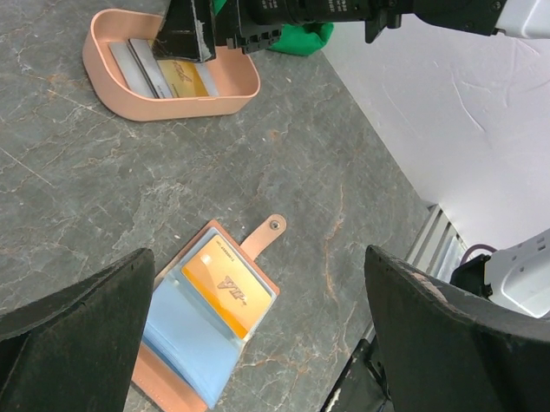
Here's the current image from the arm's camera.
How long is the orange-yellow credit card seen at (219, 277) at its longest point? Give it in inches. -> I'd guess 3.4 inches.
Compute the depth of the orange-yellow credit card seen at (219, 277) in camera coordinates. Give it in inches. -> It's roughly 13.5 inches from the lens.
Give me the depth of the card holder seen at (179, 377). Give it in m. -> It's roughly 0.279 metres from the lens.
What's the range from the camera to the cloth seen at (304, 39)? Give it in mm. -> Looks like 585 millimetres.
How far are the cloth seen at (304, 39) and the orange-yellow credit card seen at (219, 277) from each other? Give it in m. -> Estimated: 0.421 metres.
